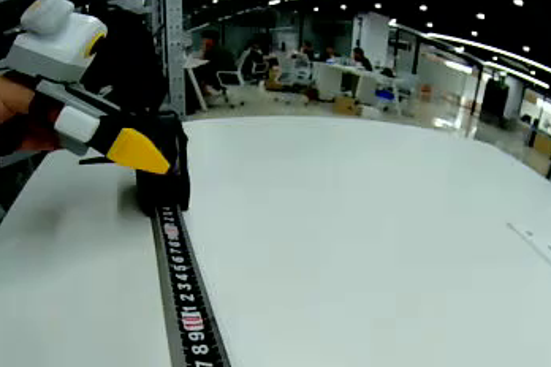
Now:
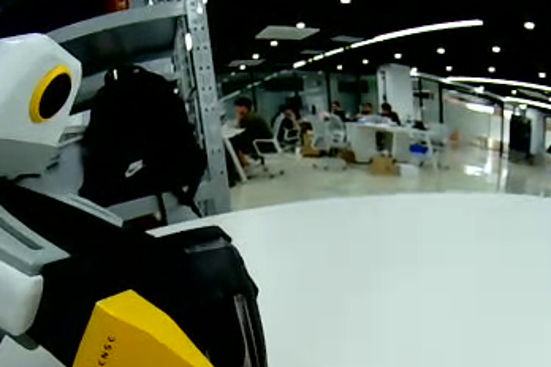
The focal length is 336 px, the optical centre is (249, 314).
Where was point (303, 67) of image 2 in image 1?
[278, 5]
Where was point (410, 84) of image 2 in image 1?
[387, 33]
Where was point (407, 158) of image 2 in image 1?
[371, 102]
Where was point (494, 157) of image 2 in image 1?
[465, 114]
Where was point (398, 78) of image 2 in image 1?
[375, 26]
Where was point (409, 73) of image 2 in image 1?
[387, 23]
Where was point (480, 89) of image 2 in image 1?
[460, 49]
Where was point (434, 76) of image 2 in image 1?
[413, 30]
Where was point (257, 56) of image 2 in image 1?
out of view
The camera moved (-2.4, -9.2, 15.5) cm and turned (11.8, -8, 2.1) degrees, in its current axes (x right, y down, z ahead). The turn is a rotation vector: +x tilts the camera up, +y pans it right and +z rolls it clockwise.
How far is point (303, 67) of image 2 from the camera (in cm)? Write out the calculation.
Match in image 1: (278, 5)
Lens distortion: too large to triangulate
Depth by eye: about 456.0 cm
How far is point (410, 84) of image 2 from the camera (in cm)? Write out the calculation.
Match in image 1: (387, 33)
Lens distortion: too large to triangulate
Depth by eye: about 418.7 cm
